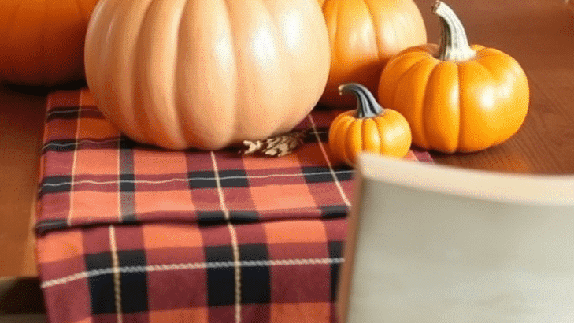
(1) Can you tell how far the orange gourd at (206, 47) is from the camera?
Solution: approximately 211.4 centimetres
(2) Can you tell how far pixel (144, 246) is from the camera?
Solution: approximately 194.4 centimetres
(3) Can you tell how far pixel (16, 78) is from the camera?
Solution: approximately 240.3 centimetres
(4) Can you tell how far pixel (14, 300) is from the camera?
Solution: approximately 194.0 centimetres
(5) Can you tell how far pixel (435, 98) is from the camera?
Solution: approximately 213.1 centimetres
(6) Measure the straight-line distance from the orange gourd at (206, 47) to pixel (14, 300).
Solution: approximately 32.0 centimetres
